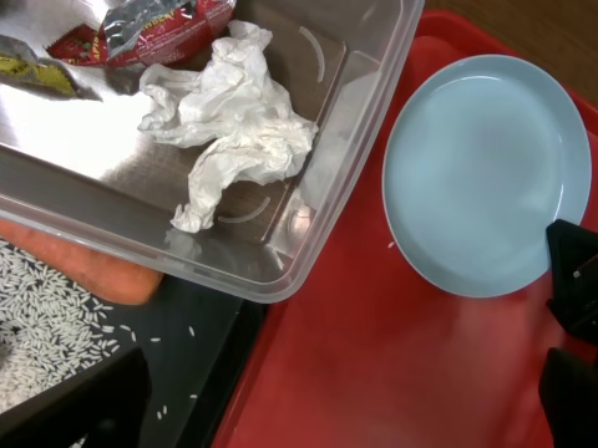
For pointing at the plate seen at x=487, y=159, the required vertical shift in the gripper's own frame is down.
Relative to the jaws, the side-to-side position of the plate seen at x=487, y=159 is 11.3 cm to the right.
